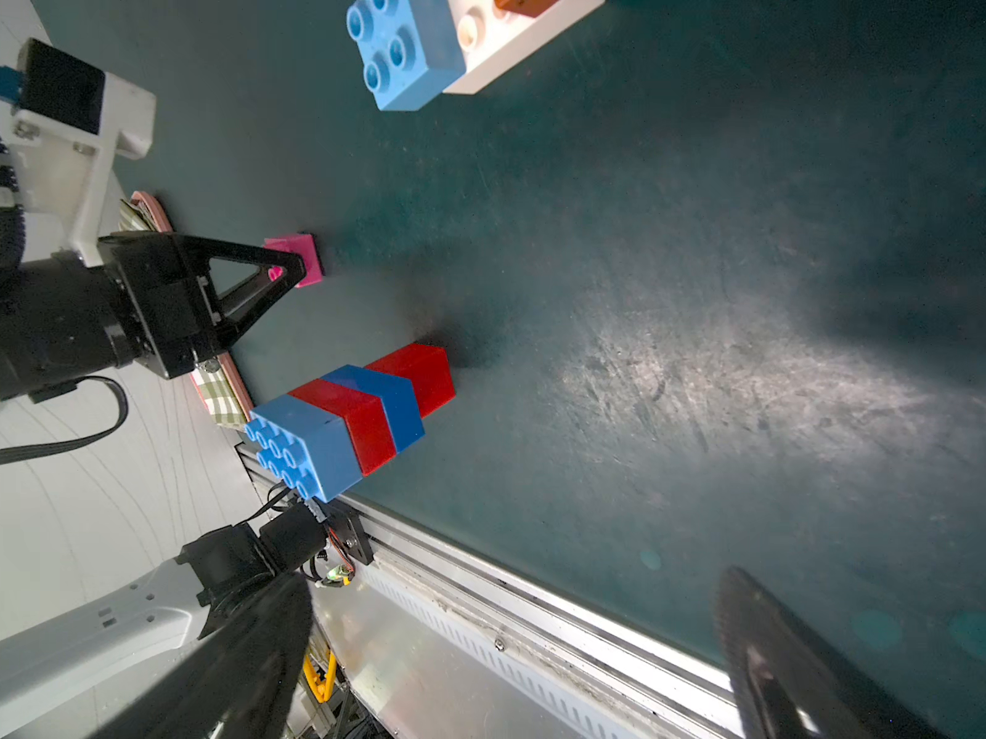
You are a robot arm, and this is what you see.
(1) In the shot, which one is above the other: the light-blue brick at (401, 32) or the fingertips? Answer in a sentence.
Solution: The light-blue brick at (401, 32) appears above the fingertips in the shot.
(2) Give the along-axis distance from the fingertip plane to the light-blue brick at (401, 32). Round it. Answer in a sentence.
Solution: Along the tool axis, the light-blue brick at (401, 32) sits beyond the tool tip by 11 centimetres.
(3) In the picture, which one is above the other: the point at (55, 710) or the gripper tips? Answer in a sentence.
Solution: The gripper tips appear above the point at (55, 710) in the picture.
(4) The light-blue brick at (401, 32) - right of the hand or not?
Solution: No
